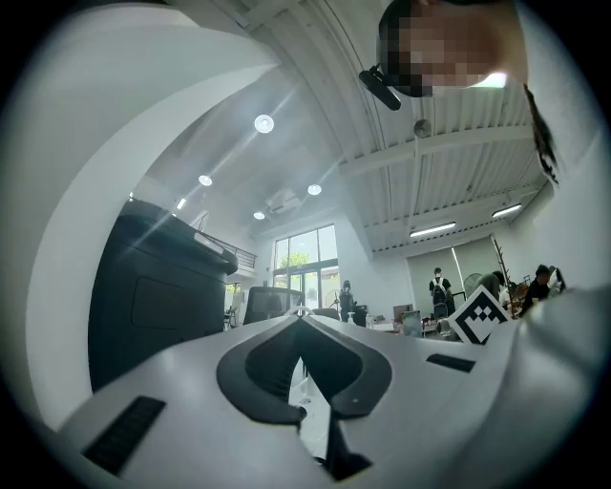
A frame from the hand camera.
Report the depth difference of the spot at pixel (429, 298) with respect to the spot at pixel (373, 191). In this image, the spot at pixel (429, 298) is behind the spot at pixel (373, 191) by roughly 1.33m.
Report the depth difference of the spot at pixel (320, 304) with respect to the spot at pixel (292, 180). In this image, the spot at pixel (320, 304) is behind the spot at pixel (292, 180) by roughly 0.77m.
Report the depth difference of the spot at pixel (245, 163) with respect to the spot at pixel (315, 149). In this image, the spot at pixel (245, 163) is behind the spot at pixel (315, 149) by roughly 2.65m.
